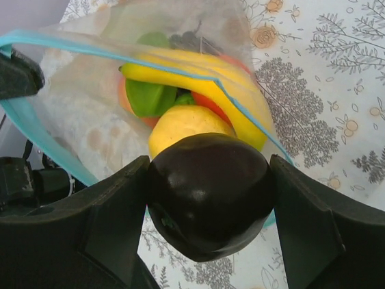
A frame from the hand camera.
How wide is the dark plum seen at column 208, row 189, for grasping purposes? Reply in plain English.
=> The dark plum seen at column 208, row 189: about 2.3 in.
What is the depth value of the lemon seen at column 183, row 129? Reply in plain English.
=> Approximately 8.7 in.
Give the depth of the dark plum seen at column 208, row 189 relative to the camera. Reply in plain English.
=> Close to 4.3 in.
